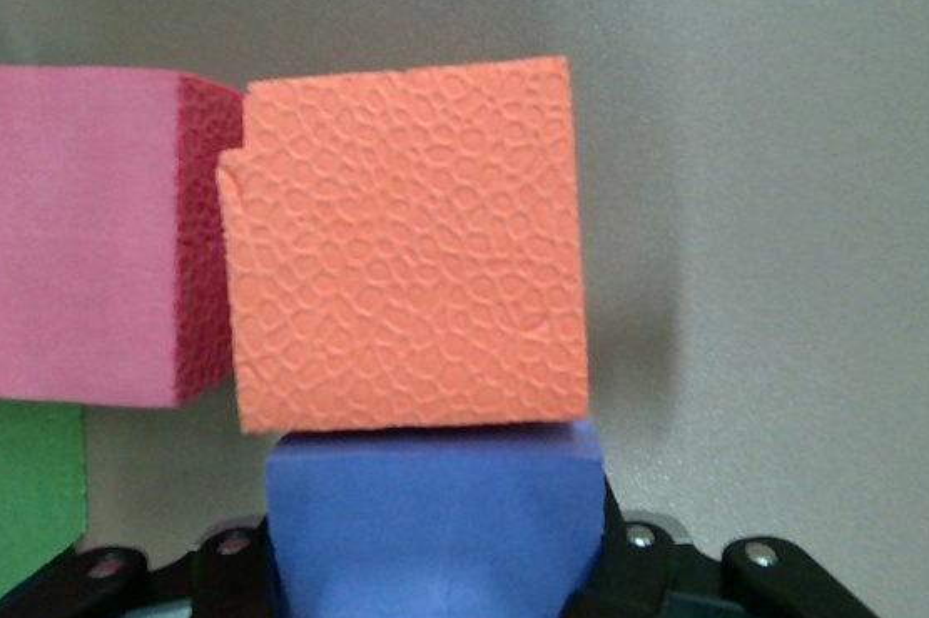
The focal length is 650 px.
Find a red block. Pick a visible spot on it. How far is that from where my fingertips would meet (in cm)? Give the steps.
Where the fingertips would meet: at (454, 472), depth ≈ 16.4 cm
Red block: at (77, 234), depth ≈ 11.1 cm
Forward = object depth - fingertip depth = 11.1 - 16.4 = -5.3 cm
Right of the fingertips ≈ -6.2 cm
Down from the fingertips ≈ -6.0 cm
Distance = √(forward² + right² + down²) = √((-5.3)² + (-6.2)² + (-6.0)²) = 10.1 cm
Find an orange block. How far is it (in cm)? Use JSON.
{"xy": [405, 266], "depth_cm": 10.4}
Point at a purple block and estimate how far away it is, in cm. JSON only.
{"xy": [433, 525], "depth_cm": 10.6}
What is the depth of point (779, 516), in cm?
16.5
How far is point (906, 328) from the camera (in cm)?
16.0
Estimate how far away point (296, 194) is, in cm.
10.5
